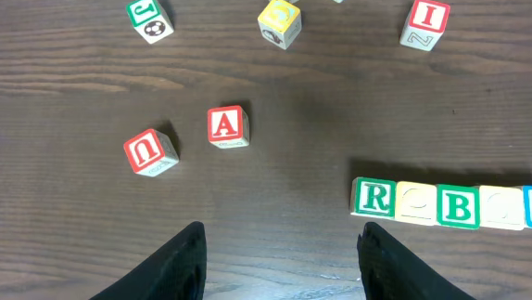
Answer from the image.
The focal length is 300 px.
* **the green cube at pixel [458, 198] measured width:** 2.9 cm
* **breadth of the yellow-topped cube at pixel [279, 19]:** 3.9 cm
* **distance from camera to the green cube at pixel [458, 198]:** 22.5 cm
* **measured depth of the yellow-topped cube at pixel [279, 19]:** 27.6 cm
